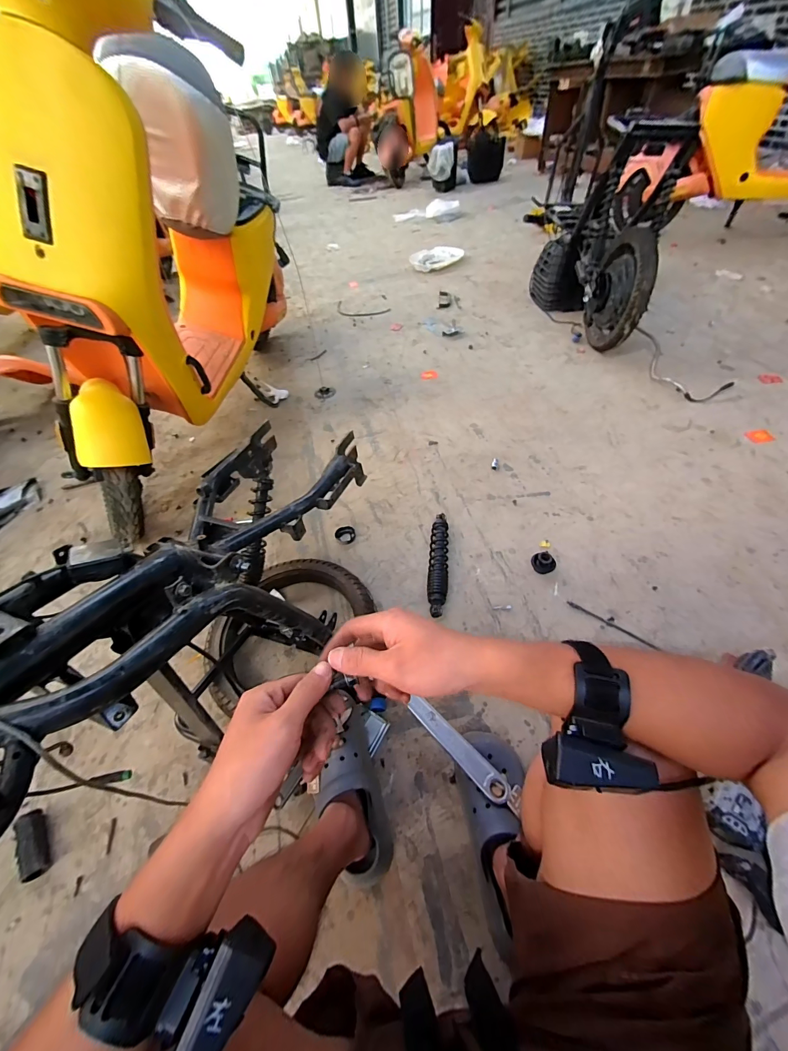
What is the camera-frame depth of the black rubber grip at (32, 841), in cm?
59.5
